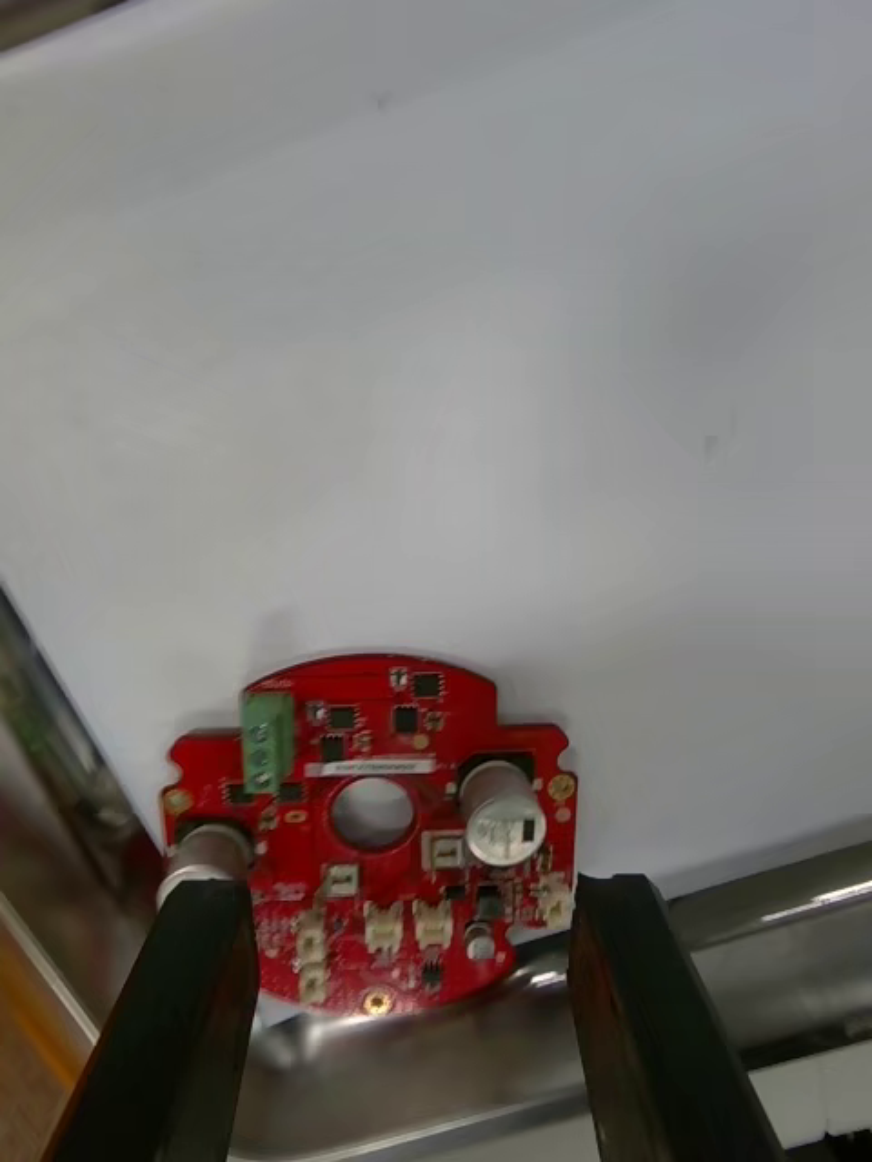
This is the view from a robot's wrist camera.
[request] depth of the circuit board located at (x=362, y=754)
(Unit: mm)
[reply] 153
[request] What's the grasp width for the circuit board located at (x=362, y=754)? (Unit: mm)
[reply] 91
